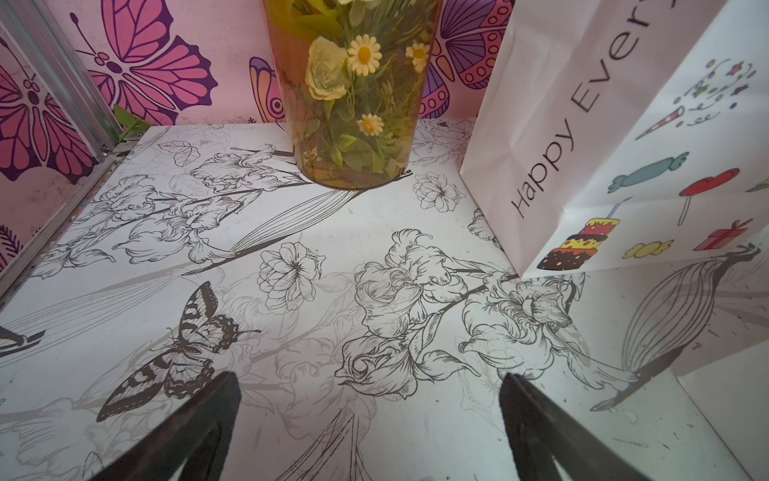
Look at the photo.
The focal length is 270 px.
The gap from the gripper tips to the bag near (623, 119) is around 6.6 inches.
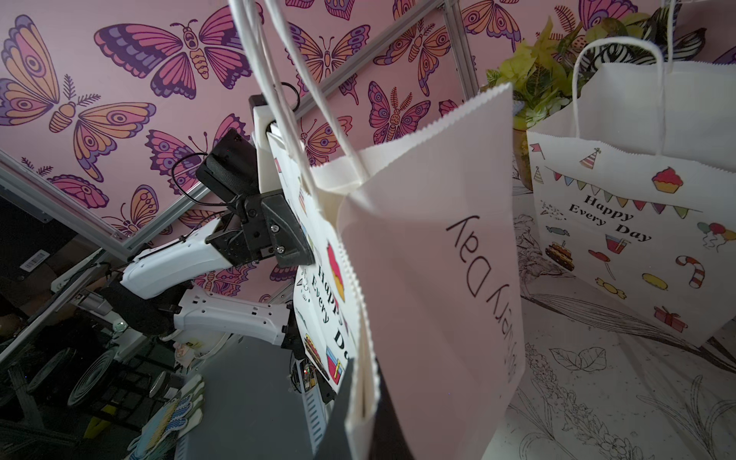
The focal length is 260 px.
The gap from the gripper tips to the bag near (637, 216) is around 14.1 inches.
